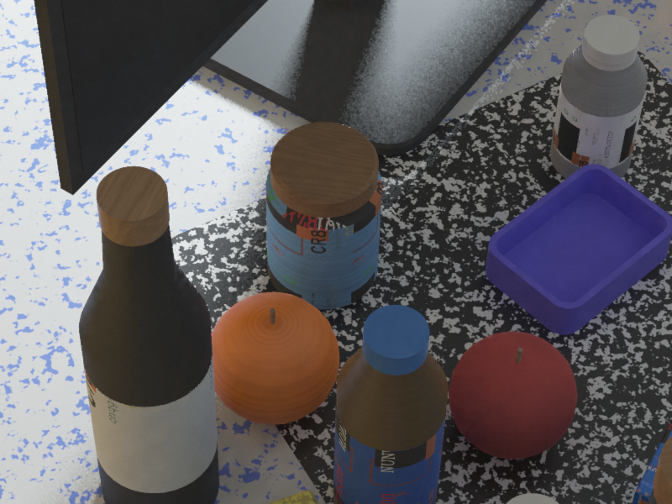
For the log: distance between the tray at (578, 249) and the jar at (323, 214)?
17.0 cm

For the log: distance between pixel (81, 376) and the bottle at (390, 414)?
21.6 cm

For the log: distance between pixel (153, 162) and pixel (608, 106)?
26.3 cm

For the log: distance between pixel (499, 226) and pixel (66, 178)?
26.4 cm

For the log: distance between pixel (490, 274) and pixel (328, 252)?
10.6 cm

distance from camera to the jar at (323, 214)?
101.2 cm

